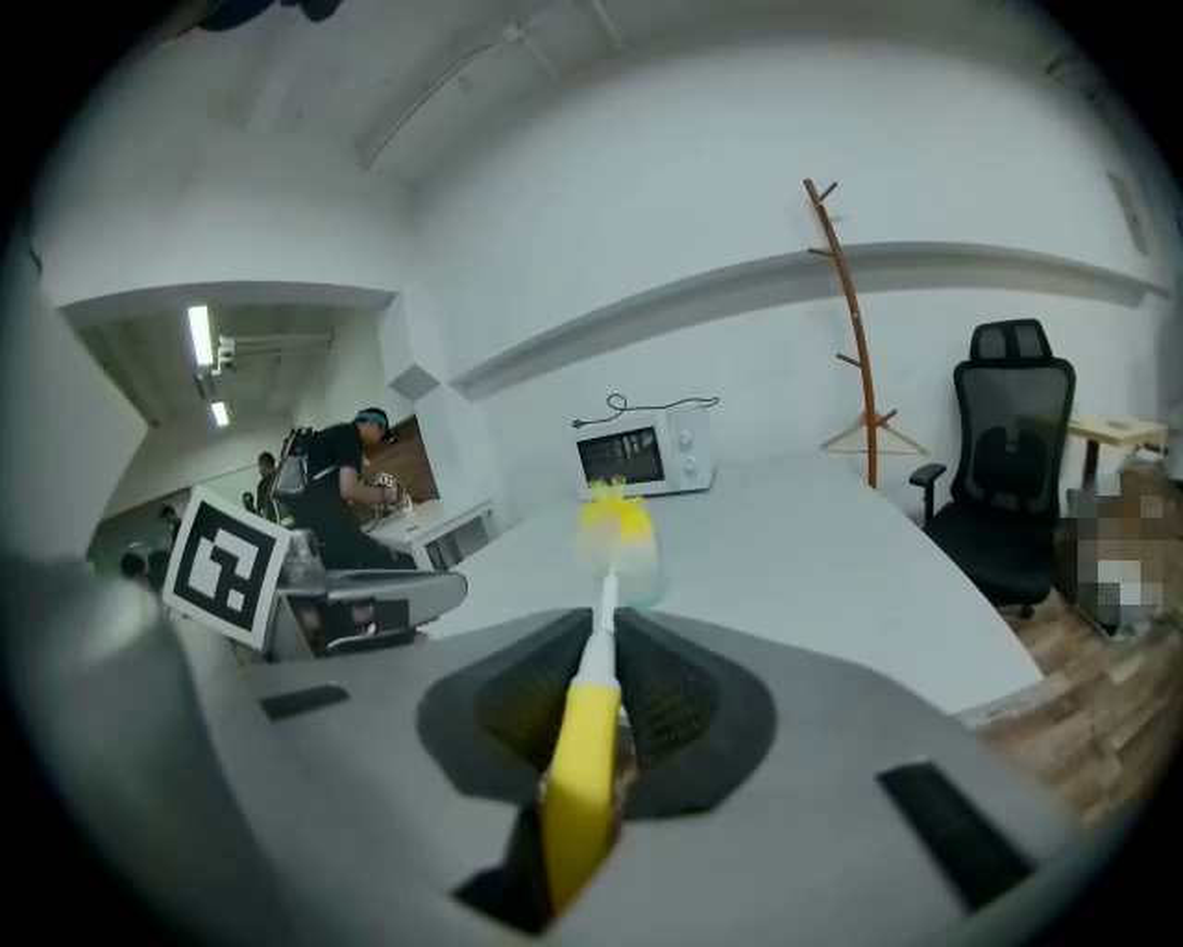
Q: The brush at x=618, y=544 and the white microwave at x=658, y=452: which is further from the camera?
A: The white microwave is farther.
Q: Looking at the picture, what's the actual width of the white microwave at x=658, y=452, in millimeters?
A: Probably around 243 millimeters.
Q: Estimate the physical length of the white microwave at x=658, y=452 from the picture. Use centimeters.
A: 40.3 centimeters, roughly.
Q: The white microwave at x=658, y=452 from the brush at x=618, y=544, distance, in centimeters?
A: 63.0 centimeters
